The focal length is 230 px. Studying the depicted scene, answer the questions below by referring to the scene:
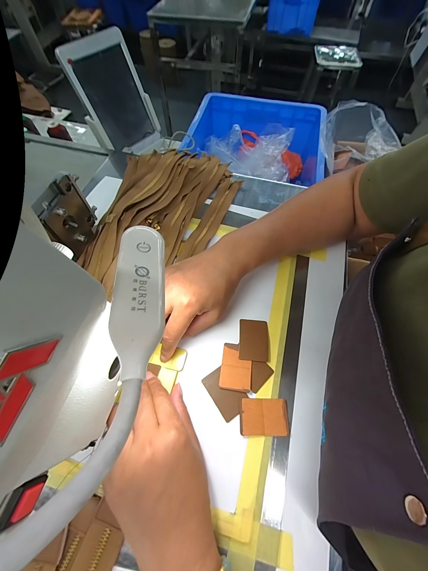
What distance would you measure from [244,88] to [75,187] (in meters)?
2.602

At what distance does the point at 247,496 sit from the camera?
0.219m

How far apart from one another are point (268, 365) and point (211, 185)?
0.314 metres

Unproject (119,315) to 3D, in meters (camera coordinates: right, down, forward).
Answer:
(-0.050, 0.016, 0.121)

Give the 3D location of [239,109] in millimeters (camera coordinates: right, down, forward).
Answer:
(80, -547, 715)

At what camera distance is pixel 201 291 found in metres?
0.236

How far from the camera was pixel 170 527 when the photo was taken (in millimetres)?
165

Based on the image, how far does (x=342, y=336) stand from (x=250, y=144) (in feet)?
2.523

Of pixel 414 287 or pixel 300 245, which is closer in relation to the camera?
pixel 414 287

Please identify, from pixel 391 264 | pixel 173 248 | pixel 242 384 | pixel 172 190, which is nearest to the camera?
pixel 391 264

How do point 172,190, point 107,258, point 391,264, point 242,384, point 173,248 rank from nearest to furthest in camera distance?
point 391,264 < point 242,384 < point 107,258 < point 173,248 < point 172,190

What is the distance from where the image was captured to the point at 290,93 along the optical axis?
1945mm

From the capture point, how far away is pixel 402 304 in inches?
7.24

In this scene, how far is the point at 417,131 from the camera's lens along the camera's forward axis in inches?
72.23

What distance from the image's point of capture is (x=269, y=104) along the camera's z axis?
0.694 metres

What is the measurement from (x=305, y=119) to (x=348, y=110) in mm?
202

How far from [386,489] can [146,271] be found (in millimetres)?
202

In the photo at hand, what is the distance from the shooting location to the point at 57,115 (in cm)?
123.5

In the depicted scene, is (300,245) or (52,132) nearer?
(300,245)

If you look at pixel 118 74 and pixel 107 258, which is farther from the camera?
pixel 118 74

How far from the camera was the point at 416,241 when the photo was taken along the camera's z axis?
21.1 centimetres

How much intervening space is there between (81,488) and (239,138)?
76.0cm

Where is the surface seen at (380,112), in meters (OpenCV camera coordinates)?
(0.352, -0.365, 0.487)
